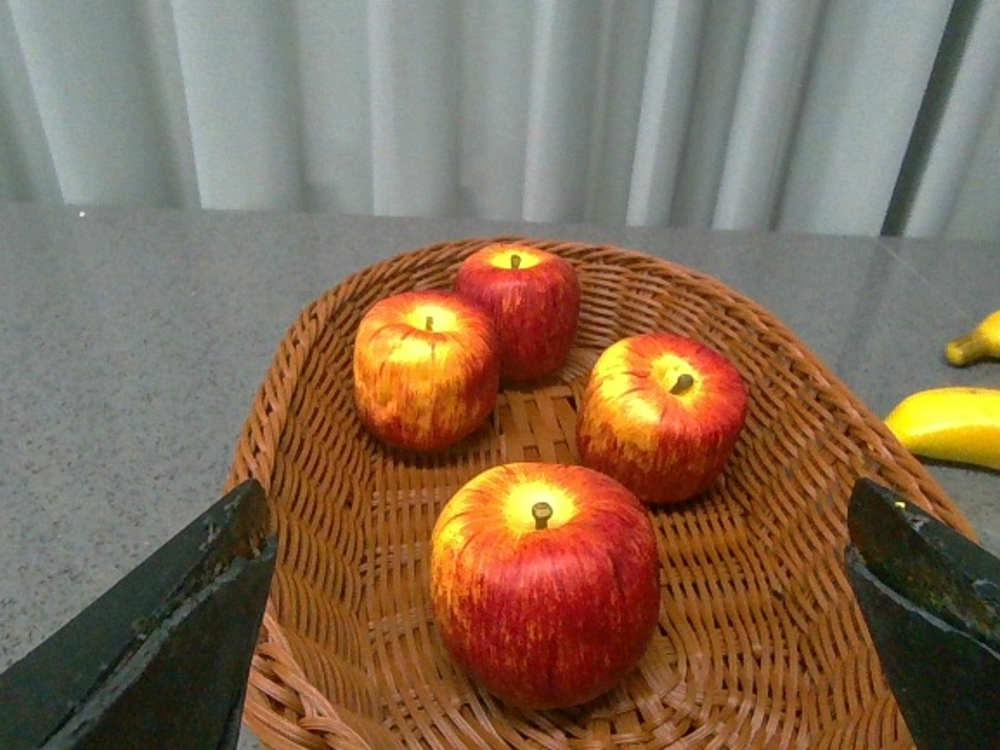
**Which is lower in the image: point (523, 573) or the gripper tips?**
Point (523, 573).

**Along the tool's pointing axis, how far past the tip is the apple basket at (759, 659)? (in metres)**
Around 0.074 m.

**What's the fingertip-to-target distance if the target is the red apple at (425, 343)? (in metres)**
Around 0.196 m.

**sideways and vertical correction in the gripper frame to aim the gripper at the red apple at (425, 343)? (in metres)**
Left by 0.034 m and down by 0.077 m.

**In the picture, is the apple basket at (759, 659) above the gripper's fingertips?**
No.

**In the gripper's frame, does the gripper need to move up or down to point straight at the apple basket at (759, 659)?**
Down.

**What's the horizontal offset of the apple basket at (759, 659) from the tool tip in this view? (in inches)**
Right by 3.4 in.

